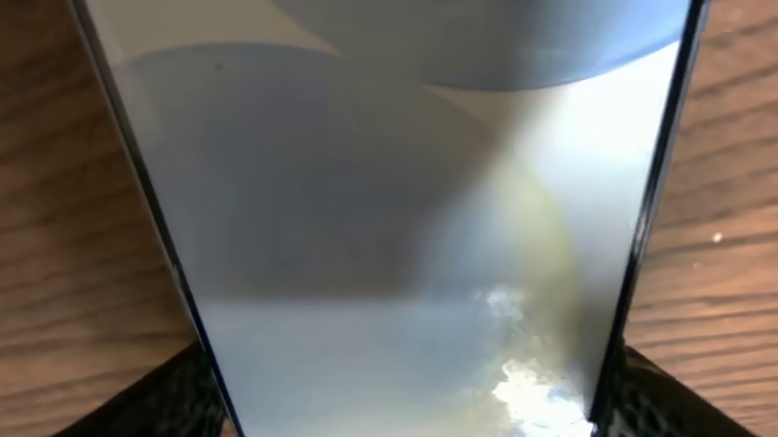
Q: Depth estimate for the phone @ column 391, row 157, please. In inches, please.
A: 2.6
Q: Distance and direction, both horizontal and vertical, from the gripper's aim to the phone @ column 391, row 157 in inches? Use signs: + is left and down.
A: [0.1, -1.9]
